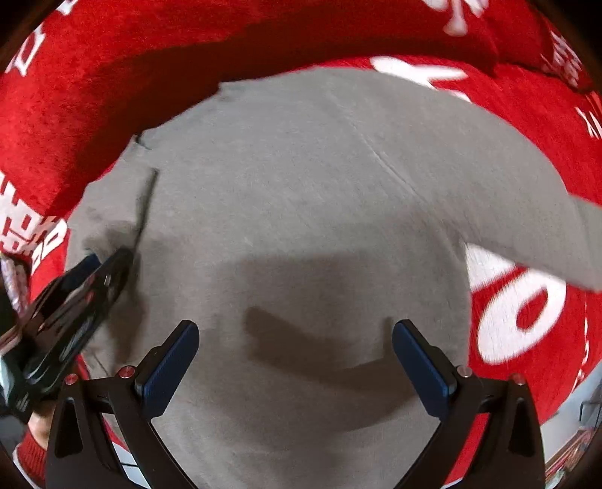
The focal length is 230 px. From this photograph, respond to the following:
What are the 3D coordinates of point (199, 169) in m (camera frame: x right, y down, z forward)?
(-0.086, -0.077, 0.185)

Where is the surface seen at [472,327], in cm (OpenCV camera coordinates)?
(13.5, 5.5, 13.5)

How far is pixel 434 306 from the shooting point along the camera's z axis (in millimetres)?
137

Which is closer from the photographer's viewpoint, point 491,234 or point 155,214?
point 491,234

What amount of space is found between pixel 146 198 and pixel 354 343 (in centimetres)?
23.2

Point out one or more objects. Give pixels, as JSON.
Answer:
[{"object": "red cloth", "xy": [94, 94]}]

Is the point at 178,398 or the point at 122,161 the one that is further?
the point at 122,161

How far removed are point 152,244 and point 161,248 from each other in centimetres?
1.3

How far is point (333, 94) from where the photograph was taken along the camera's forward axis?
0.556ft

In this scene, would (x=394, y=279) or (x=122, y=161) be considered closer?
(x=394, y=279)

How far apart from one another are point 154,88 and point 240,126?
0.13 meters

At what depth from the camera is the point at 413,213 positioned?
15.4 cm

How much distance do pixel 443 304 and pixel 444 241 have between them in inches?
1.81

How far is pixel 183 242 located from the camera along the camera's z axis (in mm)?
180

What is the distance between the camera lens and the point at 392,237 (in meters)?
0.15

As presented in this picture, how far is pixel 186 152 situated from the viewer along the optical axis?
0.640 feet

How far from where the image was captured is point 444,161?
0.505ft

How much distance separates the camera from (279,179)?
16.7 centimetres
